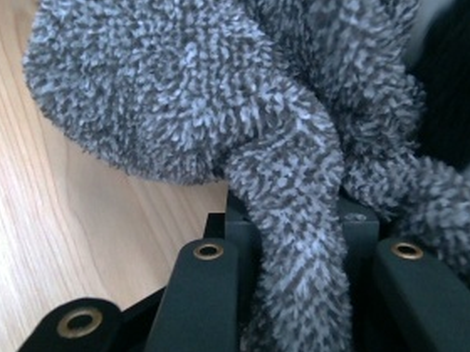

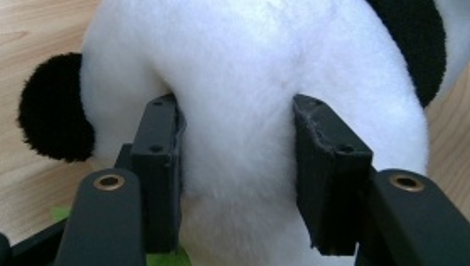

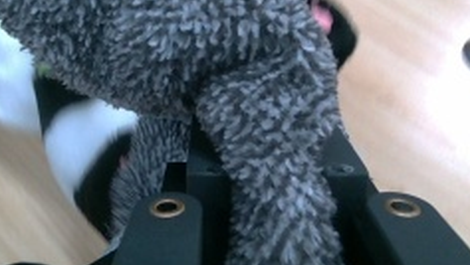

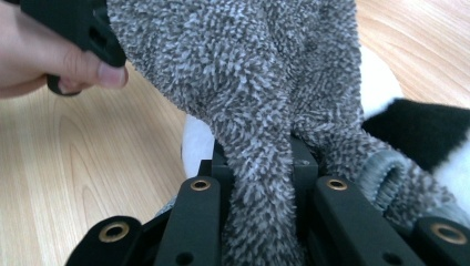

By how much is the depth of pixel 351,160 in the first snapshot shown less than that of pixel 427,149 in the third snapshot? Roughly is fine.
22 centimetres
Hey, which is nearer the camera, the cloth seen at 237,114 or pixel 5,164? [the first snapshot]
the cloth seen at 237,114
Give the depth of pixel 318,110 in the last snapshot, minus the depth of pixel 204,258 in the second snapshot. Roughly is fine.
-3 centimetres
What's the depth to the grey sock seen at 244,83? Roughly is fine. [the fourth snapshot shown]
about 8 centimetres
